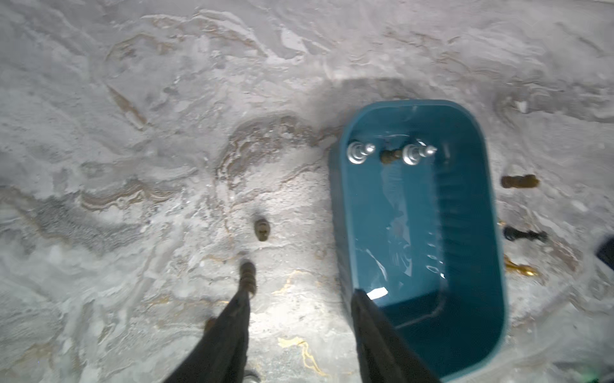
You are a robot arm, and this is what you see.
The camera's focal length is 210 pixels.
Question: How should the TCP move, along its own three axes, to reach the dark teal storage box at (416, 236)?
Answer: right by 14.2cm / down by 8.9cm / forward by 14.6cm

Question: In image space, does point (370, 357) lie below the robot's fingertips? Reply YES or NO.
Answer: YES

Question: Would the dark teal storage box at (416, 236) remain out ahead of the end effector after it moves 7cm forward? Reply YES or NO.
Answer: YES

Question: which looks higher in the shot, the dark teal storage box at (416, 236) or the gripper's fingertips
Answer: the dark teal storage box at (416, 236)

